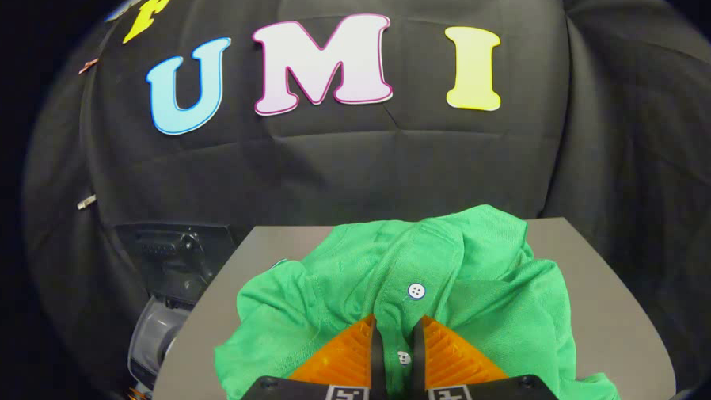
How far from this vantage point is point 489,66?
55.8 centimetres

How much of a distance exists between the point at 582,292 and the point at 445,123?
0.60 metres

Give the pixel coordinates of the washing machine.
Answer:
(161, 292)

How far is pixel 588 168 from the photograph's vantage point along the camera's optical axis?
20.58 inches

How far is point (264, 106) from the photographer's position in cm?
62.5

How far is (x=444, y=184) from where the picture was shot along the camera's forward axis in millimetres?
708

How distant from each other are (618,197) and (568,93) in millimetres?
393

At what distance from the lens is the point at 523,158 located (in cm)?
64.2

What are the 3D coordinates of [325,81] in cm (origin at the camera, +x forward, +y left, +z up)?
(60.5, 8.9, 34.7)

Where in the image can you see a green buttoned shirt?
(458, 276)

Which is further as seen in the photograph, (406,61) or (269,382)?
(406,61)

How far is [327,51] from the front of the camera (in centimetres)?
57.0

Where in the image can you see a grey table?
(617, 316)

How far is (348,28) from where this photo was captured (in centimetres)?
54.2

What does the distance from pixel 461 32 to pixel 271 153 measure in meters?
0.65

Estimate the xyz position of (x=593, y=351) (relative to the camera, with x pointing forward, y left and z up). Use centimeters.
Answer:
(8.8, -15.7, -12.0)

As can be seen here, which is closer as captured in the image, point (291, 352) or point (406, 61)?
point (291, 352)

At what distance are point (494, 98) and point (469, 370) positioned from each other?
739 millimetres

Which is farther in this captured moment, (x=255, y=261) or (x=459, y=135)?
(x=459, y=135)

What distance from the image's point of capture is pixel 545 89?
1.777 feet
